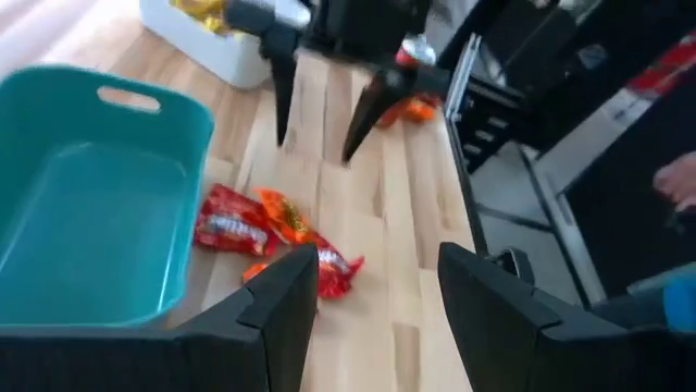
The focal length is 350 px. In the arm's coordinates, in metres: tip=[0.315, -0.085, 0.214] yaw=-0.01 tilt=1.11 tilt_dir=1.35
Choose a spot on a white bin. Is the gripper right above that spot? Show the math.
White bin: at (228, 54)
Going straight down, the gripper lands: below the picture
Offset right in the picture ≈ -0.103 m
Offset up in the picture ≈ 0.348 m
Picture right, in the arm's axes = (cos(yaw), sin(yaw)) = (cos(-0.01), sin(-0.01)) = (1.000, -0.010)
Picture up, in the arm's axes = (-sin(yaw), cos(yaw)) = (0.010, 1.000)
Move = offset right × picture right + offset up × picture up = -0.103 × (1.000, -0.010) + 0.348 × (0.010, 1.000) = (-0.100, 0.349) m
New position = tip + move = (0.315, -0.085) + (-0.100, 0.349) = (0.215, 0.264) m
Distance to move = √((-0.100)² + 0.349²) = 0.363 m
Lined up (within 0.02 m)? 0.363 ≥ 0.02, so no
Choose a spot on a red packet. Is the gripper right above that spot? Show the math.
Red packet: at (233, 229)
Going straight down, the gripper lands: below the picture
Offset right in the picture ≈ -0.044 m
Offset up in the picture ≈ 0.139 m
Picture right, in the arm's axes = (cos(yaw), sin(yaw)) = (cos(-0.01), sin(-0.01)) = (1.000, -0.010)
Picture up, in the arm's axes = (-sin(yaw), cos(yaw)) = (0.010, 1.000)
Move = offset right × picture right + offset up × picture up = -0.044 × (1.000, -0.010) + 0.139 × (0.010, 1.000) = (-0.043, 0.139) m
New position = tip + move = (0.315, -0.085) + (-0.043, 0.139) = (0.272, 0.054) m
Distance to move = √((-0.043)² + 0.139²) = 0.145 m
Lined up (within 0.02 m)? 0.145 ≥ 0.02, so no
